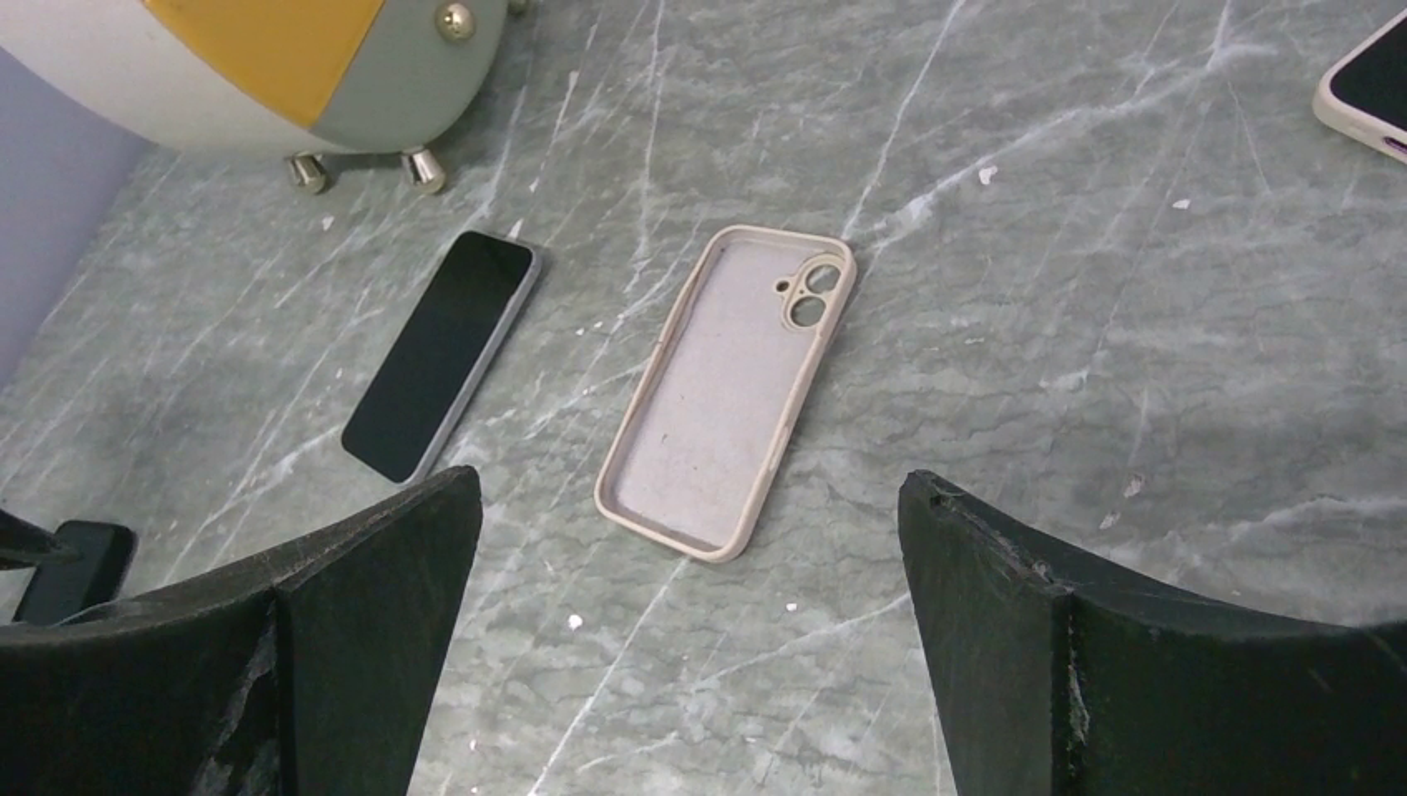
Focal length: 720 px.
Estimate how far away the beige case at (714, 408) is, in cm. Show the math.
Physical size ≈ 15.3 cm
Opposite edges: (660, 540), (787, 232)
Apparent size = √((787 − 660)² + (540 − 232)²) = 333 px
Distance from the camera = focal length × physical size / apparent size = 720 × 15.3 / 333 = 33.1 cm
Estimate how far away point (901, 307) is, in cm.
30.9
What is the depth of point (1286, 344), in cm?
24.7
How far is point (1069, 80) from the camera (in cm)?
31.9
